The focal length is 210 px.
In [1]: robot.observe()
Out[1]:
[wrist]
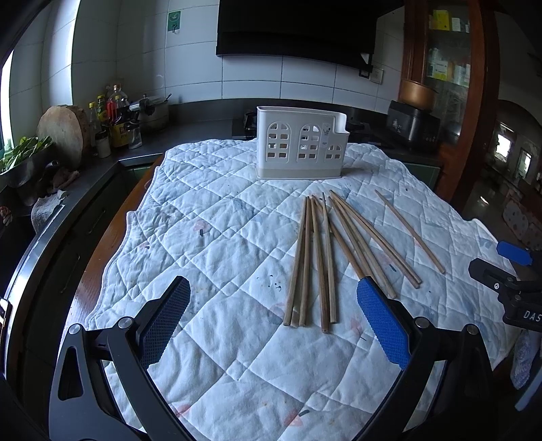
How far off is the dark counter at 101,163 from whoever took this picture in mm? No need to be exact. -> 575
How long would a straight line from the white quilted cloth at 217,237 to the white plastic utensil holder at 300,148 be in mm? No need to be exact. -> 237
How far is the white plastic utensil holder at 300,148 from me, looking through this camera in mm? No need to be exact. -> 391
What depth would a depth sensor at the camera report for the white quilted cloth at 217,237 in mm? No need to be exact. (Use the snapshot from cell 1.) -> 279
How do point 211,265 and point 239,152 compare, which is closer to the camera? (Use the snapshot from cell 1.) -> point 211,265
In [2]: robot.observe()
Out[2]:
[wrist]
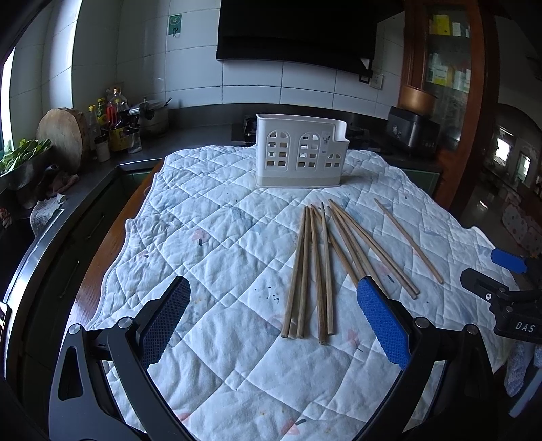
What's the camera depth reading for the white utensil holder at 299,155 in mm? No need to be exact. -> 391
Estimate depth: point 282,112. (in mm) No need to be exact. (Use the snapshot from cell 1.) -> 340
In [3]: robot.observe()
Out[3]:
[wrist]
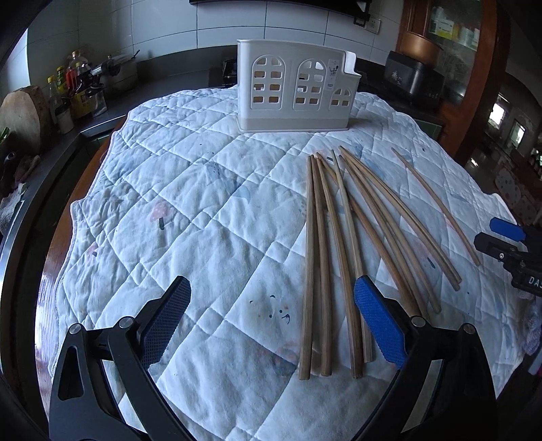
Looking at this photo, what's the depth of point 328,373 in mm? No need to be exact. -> 105
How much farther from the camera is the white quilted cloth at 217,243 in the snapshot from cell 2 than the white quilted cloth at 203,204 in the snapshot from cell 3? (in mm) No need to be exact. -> 87
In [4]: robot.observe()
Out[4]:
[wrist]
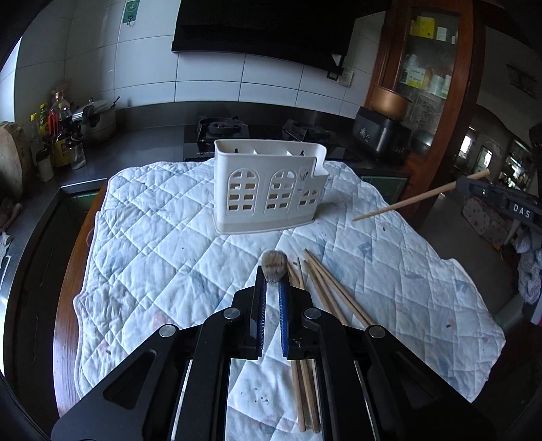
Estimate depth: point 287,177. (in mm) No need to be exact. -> 309
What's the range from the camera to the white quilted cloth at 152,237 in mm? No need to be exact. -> 305
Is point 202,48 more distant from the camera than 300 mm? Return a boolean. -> True
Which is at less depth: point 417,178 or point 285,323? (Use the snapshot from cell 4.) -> point 285,323
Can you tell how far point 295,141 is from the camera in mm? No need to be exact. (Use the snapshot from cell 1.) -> 378
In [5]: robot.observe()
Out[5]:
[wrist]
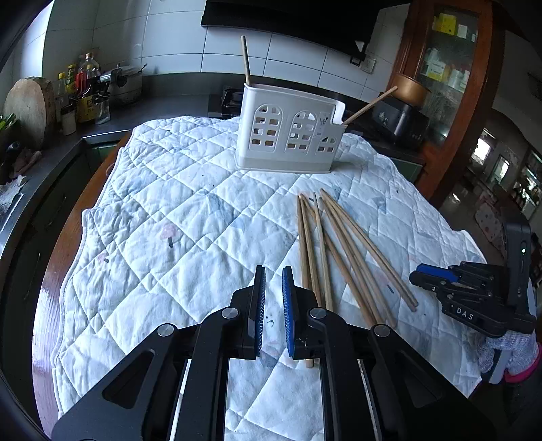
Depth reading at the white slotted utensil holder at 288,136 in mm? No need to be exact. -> 324
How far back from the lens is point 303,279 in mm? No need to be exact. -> 211
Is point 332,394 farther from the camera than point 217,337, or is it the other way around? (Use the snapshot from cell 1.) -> point 217,337
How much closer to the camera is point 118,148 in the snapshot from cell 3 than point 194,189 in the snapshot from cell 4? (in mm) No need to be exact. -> 159
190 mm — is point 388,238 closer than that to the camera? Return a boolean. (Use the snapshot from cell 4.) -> False
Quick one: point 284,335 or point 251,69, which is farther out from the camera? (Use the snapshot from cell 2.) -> point 251,69
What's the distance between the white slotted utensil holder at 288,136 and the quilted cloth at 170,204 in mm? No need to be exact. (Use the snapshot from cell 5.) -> 212
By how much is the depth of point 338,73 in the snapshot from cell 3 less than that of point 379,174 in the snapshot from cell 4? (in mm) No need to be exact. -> 622
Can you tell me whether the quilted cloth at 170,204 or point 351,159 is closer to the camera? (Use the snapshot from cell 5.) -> quilted cloth at 170,204
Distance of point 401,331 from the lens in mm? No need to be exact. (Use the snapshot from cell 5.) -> 179
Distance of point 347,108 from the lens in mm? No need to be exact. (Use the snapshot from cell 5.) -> 1116
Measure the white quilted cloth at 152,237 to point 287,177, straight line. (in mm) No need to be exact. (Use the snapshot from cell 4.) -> 241
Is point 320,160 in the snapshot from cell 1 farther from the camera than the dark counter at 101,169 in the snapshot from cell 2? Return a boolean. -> False
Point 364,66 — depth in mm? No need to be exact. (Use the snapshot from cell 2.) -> 901
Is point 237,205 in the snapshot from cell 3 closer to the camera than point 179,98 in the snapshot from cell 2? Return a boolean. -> True
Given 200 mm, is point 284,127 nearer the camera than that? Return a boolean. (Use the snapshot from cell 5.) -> False
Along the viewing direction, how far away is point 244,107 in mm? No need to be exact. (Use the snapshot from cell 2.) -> 1016
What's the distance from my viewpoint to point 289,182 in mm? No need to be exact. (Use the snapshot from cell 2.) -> 423
